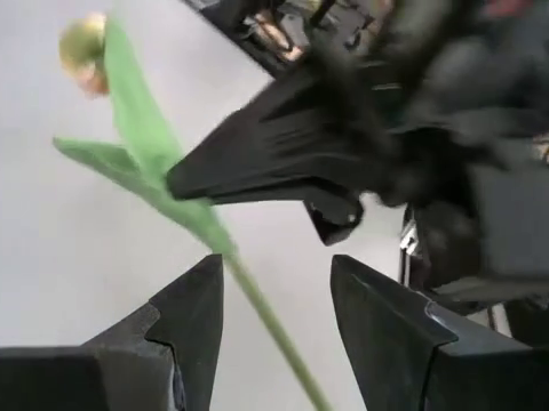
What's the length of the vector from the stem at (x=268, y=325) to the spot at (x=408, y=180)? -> They're about 18.1 cm apart.
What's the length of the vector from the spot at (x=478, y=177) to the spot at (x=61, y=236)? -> They're about 23.7 cm apart.
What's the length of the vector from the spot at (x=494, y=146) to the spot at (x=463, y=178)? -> They're about 1.6 cm apart.
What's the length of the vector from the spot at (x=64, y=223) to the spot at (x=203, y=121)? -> They're about 19.2 cm apart.
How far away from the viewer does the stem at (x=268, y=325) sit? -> 29.0 cm from the camera.
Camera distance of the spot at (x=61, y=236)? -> Its depth is about 23.3 cm.
